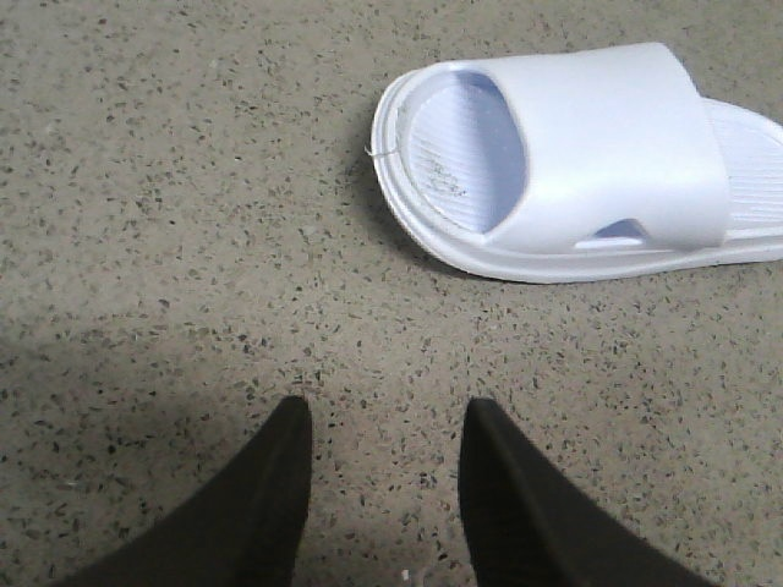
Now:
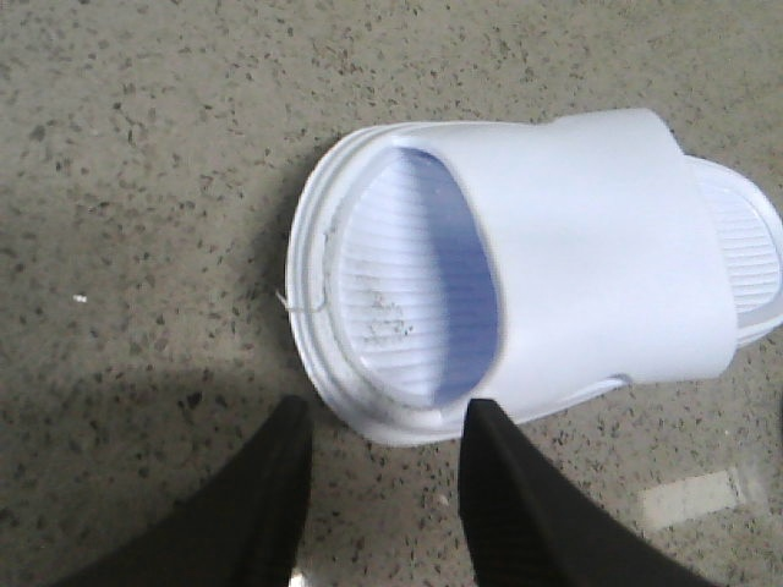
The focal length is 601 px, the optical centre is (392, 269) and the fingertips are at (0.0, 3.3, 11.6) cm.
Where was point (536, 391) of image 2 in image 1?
[558, 219]
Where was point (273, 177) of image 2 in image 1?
[364, 102]
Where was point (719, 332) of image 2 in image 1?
[713, 195]
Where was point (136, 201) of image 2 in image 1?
[272, 108]
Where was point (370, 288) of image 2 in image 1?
[432, 159]
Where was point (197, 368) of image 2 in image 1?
[312, 211]
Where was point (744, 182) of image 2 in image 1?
[771, 124]
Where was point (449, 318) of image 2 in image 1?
[494, 188]
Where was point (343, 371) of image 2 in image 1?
[409, 190]
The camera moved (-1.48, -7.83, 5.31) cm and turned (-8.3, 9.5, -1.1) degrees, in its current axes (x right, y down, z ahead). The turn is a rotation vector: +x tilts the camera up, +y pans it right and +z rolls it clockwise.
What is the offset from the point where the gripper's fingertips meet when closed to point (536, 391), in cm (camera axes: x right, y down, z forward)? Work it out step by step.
Match in image 1: (558, 219)
Lens distortion: small
Without the rotation = (558, 219) rotated by (8.3, -9.5, 1.1) degrees = (459, 135)
Parallax in y = 135 - 391 = -256 px
Pixels from centre = 135 - 269 = -134 px
Depth = (focal length * move down - pixels from centre * move ahead) / parallax = (601 * (-7.83) - (-134) * 5.31) / (-256) = (-4705.83 - (-711.54)) / (-256) = -3994.29 / (-256) = 15.6 cm
Right of the camera = (x - centre x) * depth / focal length = (536 - 392) * 15.6 / 601 = 3.7 cm
Down from the camera = (y - centre y) * depth / focal length = (391 - 269) * 15.6 / 601 = 3.2 cm
From the fingertips = (right, down, depth) - fingertips = (3.7, 3.2, 15.6) - (0.0, 3.3, 11.6) = (3.7, -0.1, 4.0) cm
Between the fingers? no
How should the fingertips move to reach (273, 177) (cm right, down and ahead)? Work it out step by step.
Match in image 1: (364, 102)
Lens distortion: small
Without the rotation = (364, 102) rotated by (8.3, -9.5, 1.1) degrees = (262, -3)
Parallax in y = -3 - 177 = -180 px
Pixels from centre = -3 - 269 = -272 px
Depth = (focal length * move down - pixels from centre * move ahead) / parallax = (601 * (-7.83) - (-272) * 5.31) / (-180) = (-4705.83 - (-1444.32)) / (-180) = -3261.51 / (-180) = 18.1 cm
Right of the camera = (x - centre x) * depth / focal length = (273 - 392) * 18.1 / 601 = -3.6 cm
Down from the camera = (y - centre y) * depth / focal length = (177 - 269) * 18.1 / 601 = -2.8 cm
From the fingertips = (right, down, depth) - fingertips = (-3.6, -2.8, 18.1) - (0.0, 3.3, 11.6) = (-3.6, -6.1, 6.5) cm
Between the fingers? no
